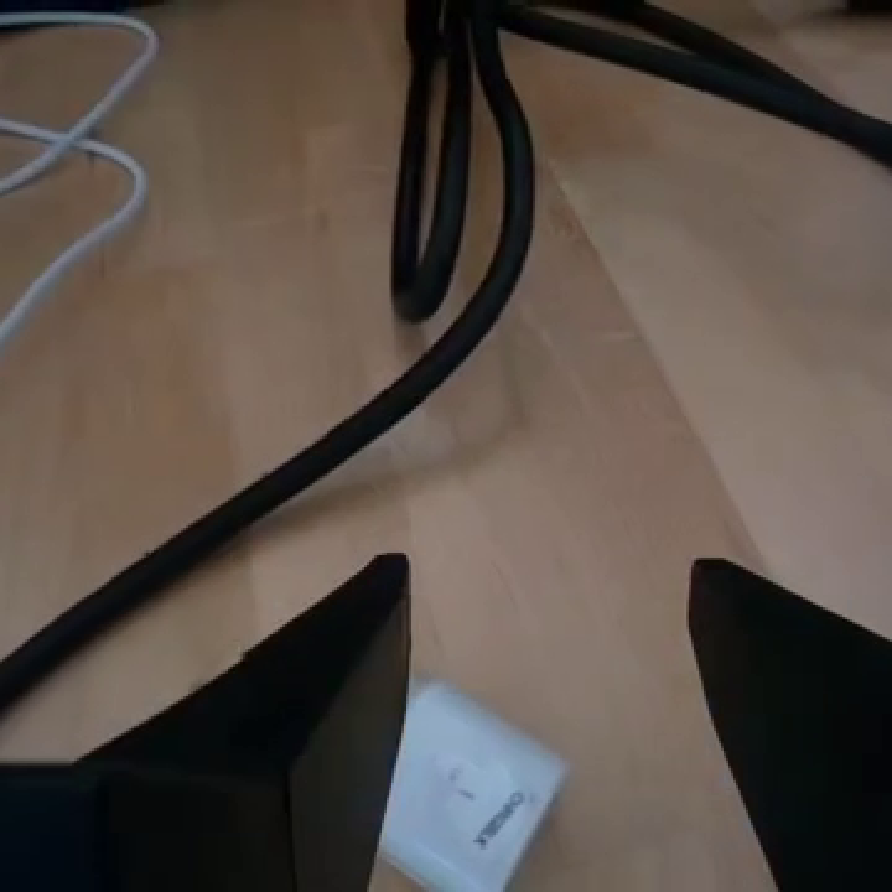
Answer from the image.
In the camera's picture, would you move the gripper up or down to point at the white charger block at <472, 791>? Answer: down
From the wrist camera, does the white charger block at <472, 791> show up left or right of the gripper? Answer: left
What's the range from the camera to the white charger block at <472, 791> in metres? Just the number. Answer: 0.149
